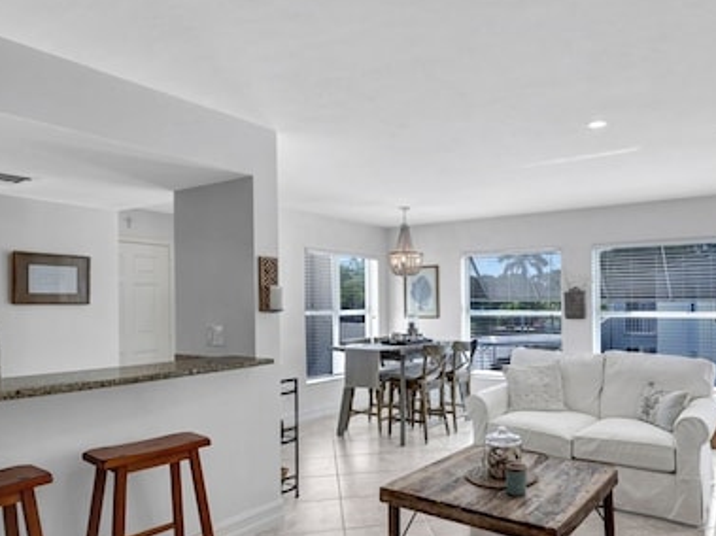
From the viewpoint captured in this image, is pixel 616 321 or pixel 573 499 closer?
pixel 573 499

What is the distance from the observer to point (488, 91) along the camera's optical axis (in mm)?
2791

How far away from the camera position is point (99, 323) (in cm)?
489

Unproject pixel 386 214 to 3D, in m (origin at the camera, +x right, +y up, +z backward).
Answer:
(0.37, 0.60, -6.40)

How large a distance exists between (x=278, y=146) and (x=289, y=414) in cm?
316

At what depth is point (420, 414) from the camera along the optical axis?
222 inches

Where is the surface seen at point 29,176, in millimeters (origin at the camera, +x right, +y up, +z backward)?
(-1950, 532, -3727)

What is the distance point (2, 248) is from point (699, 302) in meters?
6.13

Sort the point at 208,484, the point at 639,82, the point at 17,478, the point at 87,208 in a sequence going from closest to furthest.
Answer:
the point at 17,478
the point at 639,82
the point at 208,484
the point at 87,208

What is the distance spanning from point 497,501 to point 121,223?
4.42m

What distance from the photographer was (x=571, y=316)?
5883 mm

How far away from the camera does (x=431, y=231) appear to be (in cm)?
718

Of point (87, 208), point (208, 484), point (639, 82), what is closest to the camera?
point (639, 82)

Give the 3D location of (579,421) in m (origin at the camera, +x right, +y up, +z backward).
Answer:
(1.59, -1.10, -3.64)

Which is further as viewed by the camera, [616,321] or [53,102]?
[616,321]

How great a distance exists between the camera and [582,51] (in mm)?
2300

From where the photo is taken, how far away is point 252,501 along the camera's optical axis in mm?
3217

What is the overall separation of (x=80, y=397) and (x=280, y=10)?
1.84 meters

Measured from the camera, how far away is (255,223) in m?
3.38

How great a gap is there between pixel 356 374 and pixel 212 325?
2.20 m

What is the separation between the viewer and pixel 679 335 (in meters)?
5.28

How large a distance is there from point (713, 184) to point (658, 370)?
78.7 inches

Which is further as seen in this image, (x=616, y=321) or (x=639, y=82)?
(x=616, y=321)
